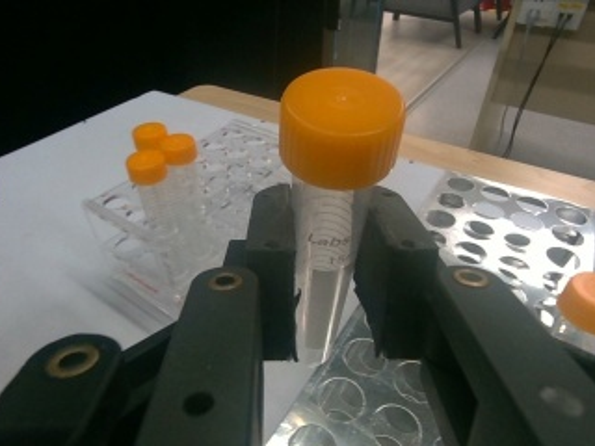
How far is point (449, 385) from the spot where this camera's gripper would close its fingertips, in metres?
0.049

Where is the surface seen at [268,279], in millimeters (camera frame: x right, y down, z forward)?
(-5, 11, 76)

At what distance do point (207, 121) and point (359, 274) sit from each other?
1.555 feet

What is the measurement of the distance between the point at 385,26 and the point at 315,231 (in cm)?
402.6

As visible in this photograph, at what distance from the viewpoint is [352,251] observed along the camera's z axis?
85mm

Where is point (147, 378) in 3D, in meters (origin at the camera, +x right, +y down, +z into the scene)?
(-0.024, 0.025, 0.065)

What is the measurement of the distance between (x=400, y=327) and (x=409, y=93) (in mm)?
2550

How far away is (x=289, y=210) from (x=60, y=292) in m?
0.282

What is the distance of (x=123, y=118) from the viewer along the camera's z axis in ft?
1.747

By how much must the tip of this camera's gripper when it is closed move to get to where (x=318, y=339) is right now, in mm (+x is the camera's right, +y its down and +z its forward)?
(-2, 25, 2)

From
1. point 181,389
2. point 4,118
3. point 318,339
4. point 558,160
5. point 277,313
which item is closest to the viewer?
point 181,389

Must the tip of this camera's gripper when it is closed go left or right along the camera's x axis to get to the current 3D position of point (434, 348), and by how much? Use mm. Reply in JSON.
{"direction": "right", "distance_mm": 18}

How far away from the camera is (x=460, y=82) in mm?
2582

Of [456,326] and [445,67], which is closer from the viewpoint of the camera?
[456,326]

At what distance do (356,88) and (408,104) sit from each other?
2.389 metres

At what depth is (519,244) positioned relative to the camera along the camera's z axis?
0.775 feet

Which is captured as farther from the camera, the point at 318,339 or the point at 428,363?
the point at 318,339

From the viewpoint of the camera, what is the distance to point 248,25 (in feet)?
4.142

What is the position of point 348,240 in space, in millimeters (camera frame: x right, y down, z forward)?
(10, 4, 81)

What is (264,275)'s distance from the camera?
0.076 m

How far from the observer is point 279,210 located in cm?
8.8

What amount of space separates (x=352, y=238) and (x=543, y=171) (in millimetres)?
478

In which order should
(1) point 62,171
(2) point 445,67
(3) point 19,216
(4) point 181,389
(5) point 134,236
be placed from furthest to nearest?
(2) point 445,67, (1) point 62,171, (3) point 19,216, (5) point 134,236, (4) point 181,389

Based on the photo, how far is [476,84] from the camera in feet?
8.413

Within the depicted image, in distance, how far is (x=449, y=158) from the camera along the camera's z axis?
0.489m

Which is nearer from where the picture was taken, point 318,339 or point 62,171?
point 318,339

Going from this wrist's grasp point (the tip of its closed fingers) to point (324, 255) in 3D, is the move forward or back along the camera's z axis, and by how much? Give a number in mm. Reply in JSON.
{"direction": "back", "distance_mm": 28}
